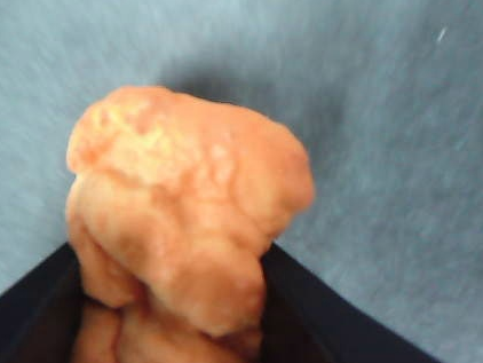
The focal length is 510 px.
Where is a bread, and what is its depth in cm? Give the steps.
Pixel: (181, 192)
Edge pixels: (70, 242), (271, 242)
Size in pixels = 271 − 70 = 201 px
Physical size ≈ 3.8 cm
Depth = focal length × physical size / size in pixels = 510 × 3.8 / 201 = 9.6 cm
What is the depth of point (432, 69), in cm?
14.5
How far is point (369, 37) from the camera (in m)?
0.148
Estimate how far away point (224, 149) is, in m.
0.096
